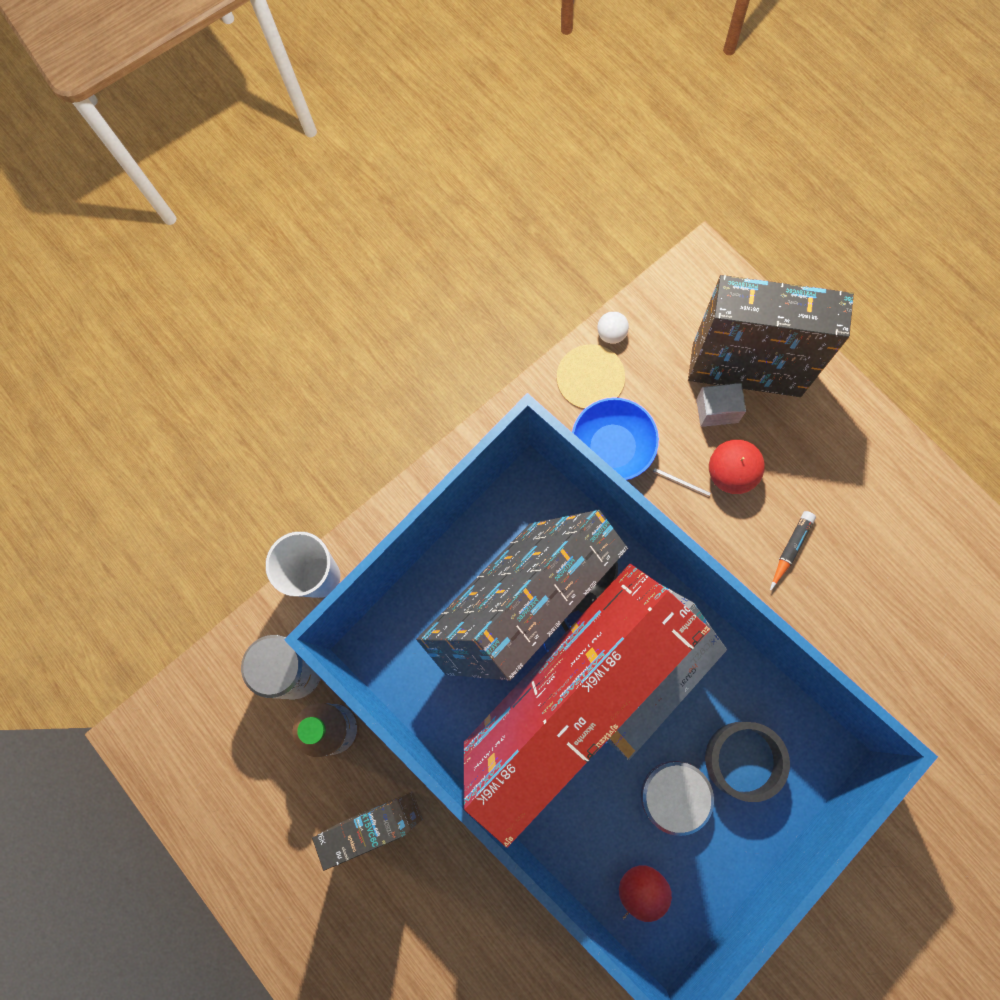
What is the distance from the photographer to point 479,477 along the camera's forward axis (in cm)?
116.6

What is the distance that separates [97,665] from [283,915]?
94.6cm

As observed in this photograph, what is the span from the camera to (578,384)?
4.171 ft

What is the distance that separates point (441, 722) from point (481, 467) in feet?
1.082

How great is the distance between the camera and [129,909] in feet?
3.237

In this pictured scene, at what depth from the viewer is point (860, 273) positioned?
1999 mm

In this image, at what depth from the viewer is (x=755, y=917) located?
40.76 inches

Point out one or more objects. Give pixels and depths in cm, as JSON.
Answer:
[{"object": "box", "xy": [367, 831], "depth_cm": 98.6}, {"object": "bottle", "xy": [325, 729], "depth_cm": 107.1}]

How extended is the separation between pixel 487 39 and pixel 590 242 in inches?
22.72

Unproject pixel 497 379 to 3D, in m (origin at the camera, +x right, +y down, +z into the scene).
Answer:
(-0.005, -0.258, 1.984)

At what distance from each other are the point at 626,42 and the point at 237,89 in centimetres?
91.8

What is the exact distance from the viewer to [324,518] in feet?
6.342

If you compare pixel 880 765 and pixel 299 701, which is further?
pixel 299 701

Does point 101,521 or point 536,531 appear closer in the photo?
point 536,531

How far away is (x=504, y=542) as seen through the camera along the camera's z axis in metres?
1.228

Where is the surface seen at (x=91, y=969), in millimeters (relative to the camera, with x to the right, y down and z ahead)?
(-377, 434, 856)

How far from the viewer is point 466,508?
1.233m

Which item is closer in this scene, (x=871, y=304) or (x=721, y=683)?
(x=721, y=683)
